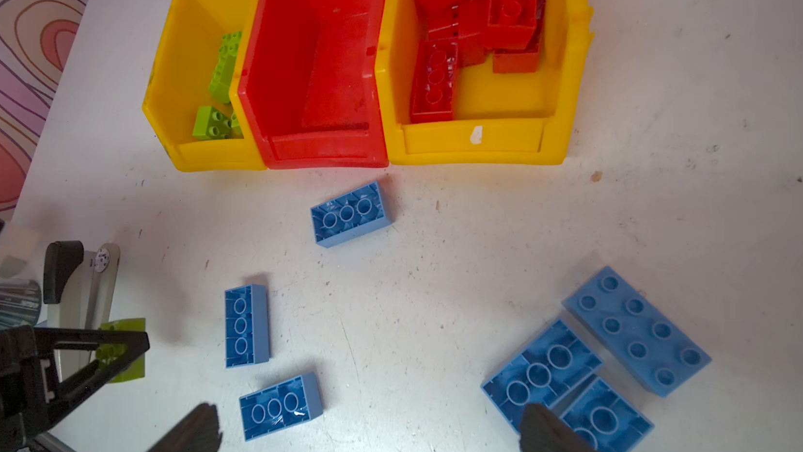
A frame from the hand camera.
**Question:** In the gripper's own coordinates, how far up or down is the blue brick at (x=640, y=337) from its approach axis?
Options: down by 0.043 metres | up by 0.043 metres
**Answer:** down by 0.043 metres

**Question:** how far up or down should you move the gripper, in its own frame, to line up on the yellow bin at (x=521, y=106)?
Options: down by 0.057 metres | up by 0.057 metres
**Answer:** up by 0.057 metres

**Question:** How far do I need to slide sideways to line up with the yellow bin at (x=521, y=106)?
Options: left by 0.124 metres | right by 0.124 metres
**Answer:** right by 0.124 metres

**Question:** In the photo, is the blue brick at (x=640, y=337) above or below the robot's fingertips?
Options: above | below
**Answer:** above

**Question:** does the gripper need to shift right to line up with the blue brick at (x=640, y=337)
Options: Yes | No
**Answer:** Yes

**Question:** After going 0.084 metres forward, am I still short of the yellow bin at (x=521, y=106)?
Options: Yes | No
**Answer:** Yes

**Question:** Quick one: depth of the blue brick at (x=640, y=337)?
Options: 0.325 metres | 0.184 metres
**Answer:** 0.184 metres

